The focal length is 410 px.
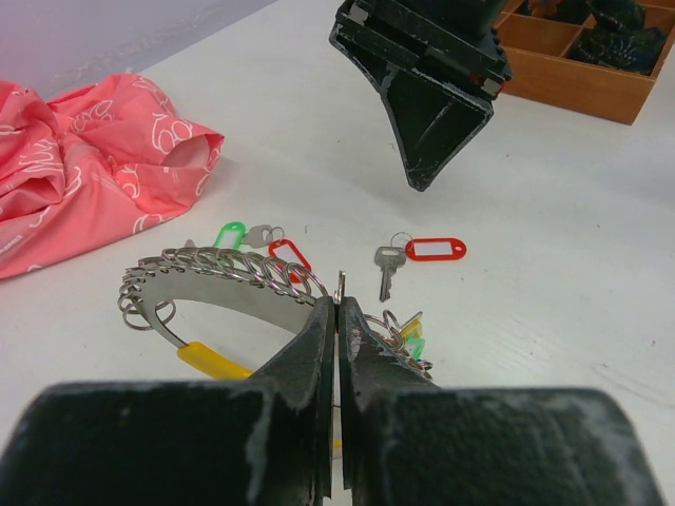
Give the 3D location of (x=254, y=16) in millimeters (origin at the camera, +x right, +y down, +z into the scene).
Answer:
(-143, -379, 655)

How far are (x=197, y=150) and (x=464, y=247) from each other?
0.249 meters

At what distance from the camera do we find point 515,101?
0.454 meters

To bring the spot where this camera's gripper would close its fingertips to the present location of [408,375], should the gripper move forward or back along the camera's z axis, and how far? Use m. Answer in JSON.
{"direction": "back", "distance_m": 0.070}

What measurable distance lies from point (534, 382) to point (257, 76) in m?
0.475

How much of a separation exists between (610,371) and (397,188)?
0.217 meters

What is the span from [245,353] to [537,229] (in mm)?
250

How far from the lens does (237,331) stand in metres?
0.298

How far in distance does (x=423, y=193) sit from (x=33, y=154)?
0.337 meters

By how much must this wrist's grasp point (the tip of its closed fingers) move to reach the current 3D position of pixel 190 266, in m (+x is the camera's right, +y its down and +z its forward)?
(-0.055, -0.014, 0.005)

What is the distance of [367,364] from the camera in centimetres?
8.6

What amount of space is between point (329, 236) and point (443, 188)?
115 mm

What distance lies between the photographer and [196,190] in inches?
14.81

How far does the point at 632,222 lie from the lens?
0.334m

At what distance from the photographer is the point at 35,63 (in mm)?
487

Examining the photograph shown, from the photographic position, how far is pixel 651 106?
43.1cm

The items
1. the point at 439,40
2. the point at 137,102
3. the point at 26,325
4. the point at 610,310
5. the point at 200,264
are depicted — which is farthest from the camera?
the point at 137,102

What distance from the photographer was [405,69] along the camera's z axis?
0.218 metres

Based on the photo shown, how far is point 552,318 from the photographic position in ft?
0.937

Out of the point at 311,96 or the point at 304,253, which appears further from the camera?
the point at 311,96

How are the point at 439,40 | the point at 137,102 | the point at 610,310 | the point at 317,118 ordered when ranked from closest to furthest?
the point at 439,40
the point at 610,310
the point at 137,102
the point at 317,118

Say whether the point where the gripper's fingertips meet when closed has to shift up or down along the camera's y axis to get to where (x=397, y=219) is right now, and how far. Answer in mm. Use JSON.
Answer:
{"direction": "up", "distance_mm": 47}

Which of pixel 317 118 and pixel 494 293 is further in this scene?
pixel 317 118

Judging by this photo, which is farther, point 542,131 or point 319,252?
point 542,131

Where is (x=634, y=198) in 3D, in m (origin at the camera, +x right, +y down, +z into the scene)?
(0.250, -0.046, 0.351)

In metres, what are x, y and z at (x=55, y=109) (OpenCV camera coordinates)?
(-0.330, -0.164, 0.466)

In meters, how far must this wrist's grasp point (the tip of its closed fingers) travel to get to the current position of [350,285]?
0.166
